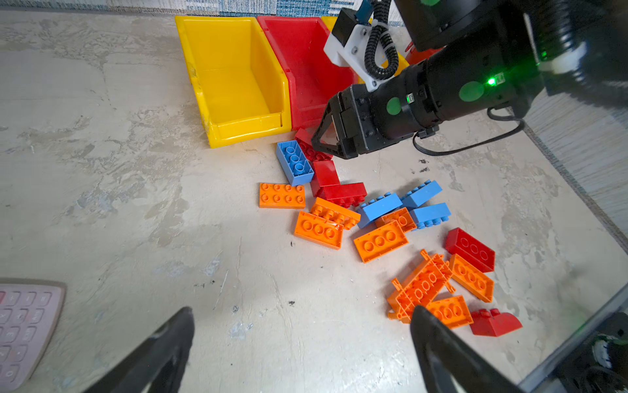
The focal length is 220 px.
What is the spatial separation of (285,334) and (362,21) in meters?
0.329

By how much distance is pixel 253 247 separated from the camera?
0.278m

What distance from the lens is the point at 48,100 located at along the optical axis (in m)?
0.300

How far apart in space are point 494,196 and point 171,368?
0.535m

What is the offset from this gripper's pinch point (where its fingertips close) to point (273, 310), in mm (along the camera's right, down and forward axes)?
(-32, 79, 158)

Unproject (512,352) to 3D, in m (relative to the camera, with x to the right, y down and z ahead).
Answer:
(0.283, 0.205, 0.296)

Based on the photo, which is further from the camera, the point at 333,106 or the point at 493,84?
the point at 333,106

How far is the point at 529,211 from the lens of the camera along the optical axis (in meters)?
0.422

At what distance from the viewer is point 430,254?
0.333 metres

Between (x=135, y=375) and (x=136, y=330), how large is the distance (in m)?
0.213

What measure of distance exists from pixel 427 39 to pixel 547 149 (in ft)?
2.150

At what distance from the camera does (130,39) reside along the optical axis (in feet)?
1.246

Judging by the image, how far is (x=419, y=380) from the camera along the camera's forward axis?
0.838 ft

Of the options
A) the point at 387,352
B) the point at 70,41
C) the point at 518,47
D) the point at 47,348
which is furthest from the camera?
the point at 70,41

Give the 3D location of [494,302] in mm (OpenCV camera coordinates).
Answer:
(282, 155, 322)

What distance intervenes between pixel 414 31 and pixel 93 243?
1.188 ft

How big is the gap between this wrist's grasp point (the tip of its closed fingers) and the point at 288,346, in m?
0.184

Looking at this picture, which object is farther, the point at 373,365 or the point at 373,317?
the point at 373,317

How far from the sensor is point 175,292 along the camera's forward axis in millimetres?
239

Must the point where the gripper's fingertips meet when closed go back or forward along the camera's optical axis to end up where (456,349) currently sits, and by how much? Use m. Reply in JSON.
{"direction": "back", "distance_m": 0.023}

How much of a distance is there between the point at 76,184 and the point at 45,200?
3.1 cm

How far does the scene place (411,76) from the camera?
7.70 inches

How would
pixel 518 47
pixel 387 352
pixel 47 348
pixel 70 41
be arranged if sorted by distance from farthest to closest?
pixel 70 41, pixel 387 352, pixel 47 348, pixel 518 47

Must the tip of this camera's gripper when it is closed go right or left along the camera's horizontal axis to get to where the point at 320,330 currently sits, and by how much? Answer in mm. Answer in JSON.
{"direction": "right", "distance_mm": 23}

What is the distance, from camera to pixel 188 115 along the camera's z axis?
1.113 feet

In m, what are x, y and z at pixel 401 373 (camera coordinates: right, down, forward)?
(0.115, 0.199, 0.254)
